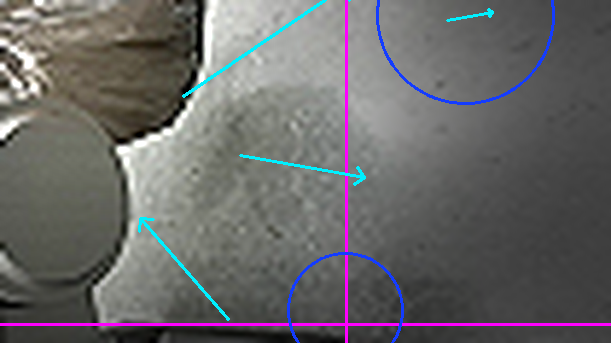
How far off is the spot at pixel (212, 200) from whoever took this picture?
That's 890 millimetres.
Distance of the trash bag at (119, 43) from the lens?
Somewhere near 606 millimetres.
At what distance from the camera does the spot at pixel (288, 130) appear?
Depth: 849 millimetres.
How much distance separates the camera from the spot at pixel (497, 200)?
About 668 millimetres.
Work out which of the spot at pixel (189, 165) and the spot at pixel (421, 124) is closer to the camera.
Pretty sure it's the spot at pixel (421, 124).
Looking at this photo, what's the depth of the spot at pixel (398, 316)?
680 millimetres, roughly.
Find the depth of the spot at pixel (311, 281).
It's about 752 millimetres away.
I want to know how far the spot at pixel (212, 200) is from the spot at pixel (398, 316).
I'd say 371 millimetres.
